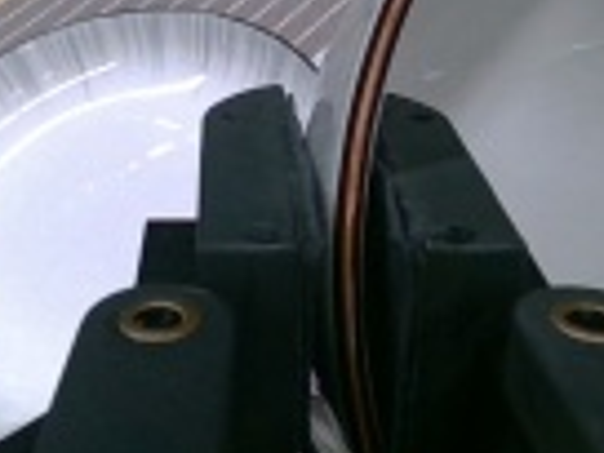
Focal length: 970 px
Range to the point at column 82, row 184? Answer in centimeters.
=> Estimated at 36.5 centimeters.
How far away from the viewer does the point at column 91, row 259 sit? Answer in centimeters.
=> It's about 34.6 centimeters away.
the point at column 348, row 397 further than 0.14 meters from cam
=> No.
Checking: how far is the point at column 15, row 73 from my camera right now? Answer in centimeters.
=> 38.1 centimeters or so.
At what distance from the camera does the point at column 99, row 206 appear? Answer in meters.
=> It's roughly 0.358 meters from the lens.
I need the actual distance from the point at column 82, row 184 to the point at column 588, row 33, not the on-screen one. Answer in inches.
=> Roughly 10.3 inches.
